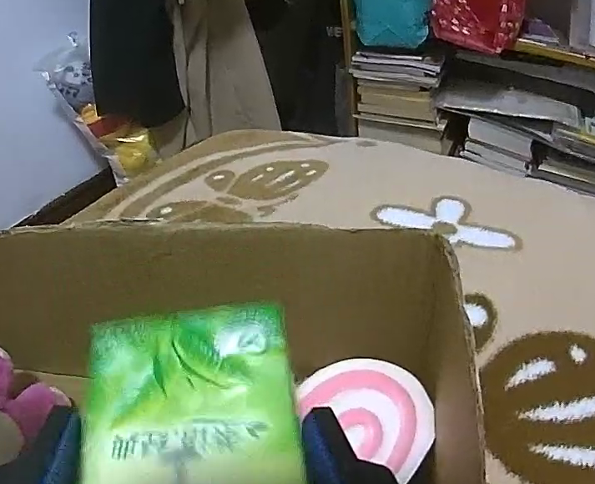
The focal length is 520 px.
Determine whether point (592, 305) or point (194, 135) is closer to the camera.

point (592, 305)

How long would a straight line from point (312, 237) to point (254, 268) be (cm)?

2.8

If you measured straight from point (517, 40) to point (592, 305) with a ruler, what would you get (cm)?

76.0

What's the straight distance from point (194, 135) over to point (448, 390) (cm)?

106.0

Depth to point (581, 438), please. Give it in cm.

23.0

